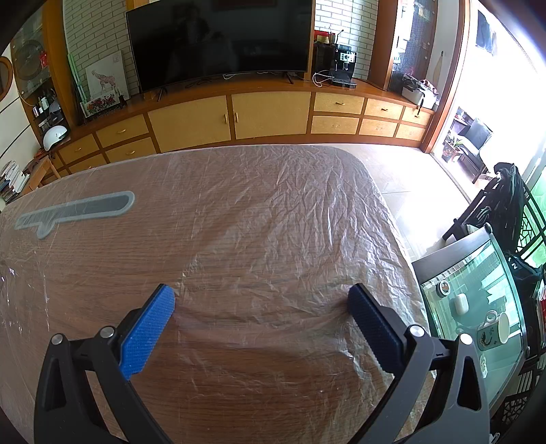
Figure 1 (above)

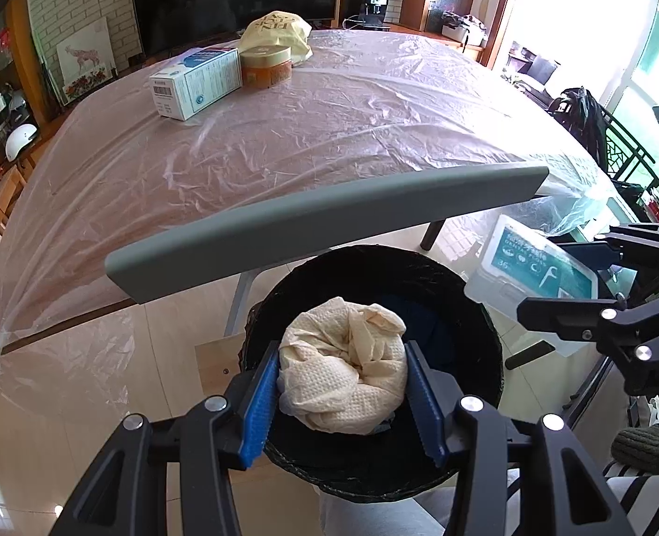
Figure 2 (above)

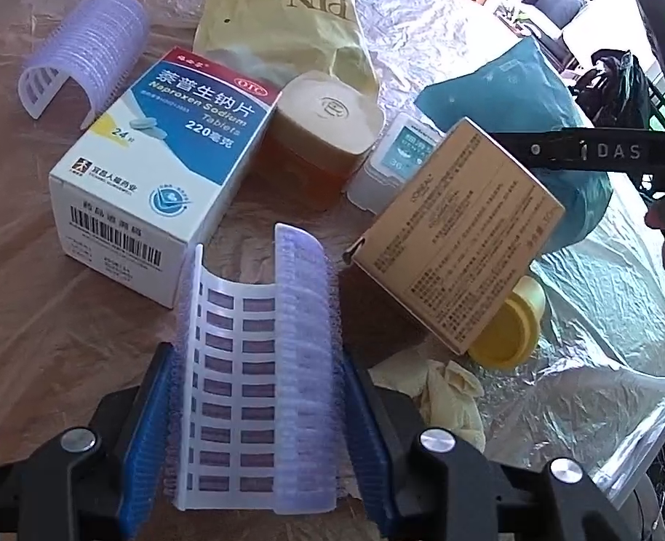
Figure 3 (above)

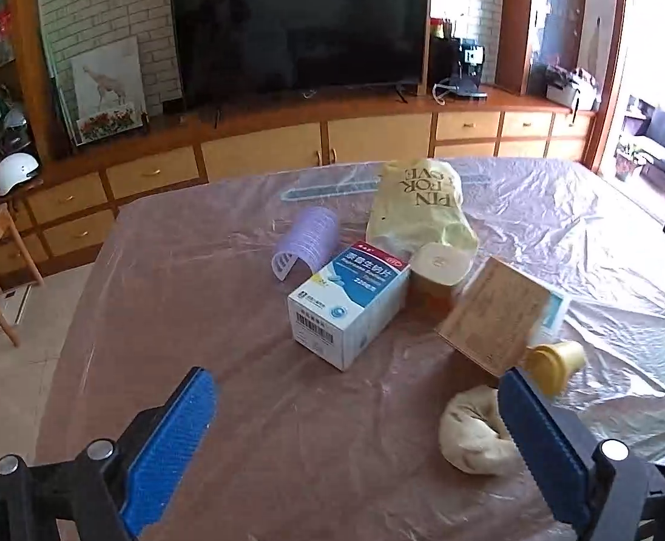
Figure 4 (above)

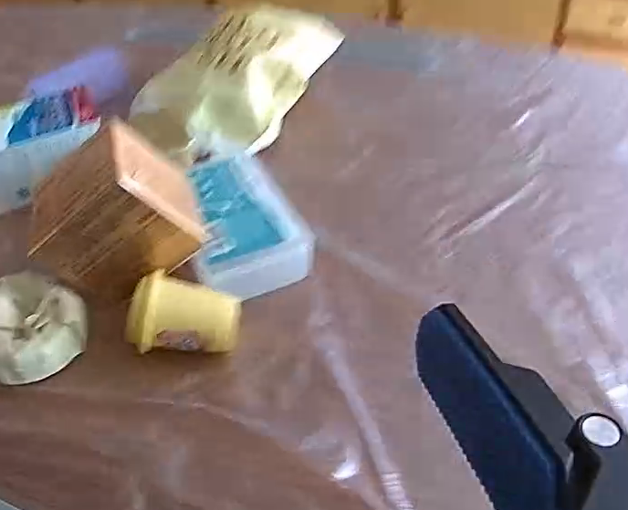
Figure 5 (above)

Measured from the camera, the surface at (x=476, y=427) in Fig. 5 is 9 cm away.
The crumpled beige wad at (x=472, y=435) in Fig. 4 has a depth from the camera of 16 cm.
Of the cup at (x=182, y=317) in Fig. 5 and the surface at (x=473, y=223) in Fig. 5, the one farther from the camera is the surface at (x=473, y=223) in Fig. 5.
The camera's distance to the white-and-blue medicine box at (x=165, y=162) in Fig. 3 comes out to 11 cm.
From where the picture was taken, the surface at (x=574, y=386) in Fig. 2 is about 77 cm away.
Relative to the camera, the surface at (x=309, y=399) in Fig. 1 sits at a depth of 8 cm.
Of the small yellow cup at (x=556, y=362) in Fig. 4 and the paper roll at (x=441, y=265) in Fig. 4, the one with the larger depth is the paper roll.
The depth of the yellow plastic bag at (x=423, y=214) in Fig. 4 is 29 cm.
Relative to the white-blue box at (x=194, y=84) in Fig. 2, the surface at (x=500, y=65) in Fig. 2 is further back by 163 cm.
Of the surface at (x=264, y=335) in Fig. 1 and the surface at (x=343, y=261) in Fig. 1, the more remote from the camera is the surface at (x=343, y=261) in Fig. 1.
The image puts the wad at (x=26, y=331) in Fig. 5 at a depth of 22 cm.
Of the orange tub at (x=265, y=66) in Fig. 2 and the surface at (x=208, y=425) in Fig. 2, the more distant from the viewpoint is the orange tub at (x=265, y=66) in Fig. 2.
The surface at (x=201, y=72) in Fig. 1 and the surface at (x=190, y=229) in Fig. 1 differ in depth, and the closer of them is the surface at (x=190, y=229) in Fig. 1.
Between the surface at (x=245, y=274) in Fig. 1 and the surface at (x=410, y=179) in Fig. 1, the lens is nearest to the surface at (x=245, y=274) in Fig. 1.
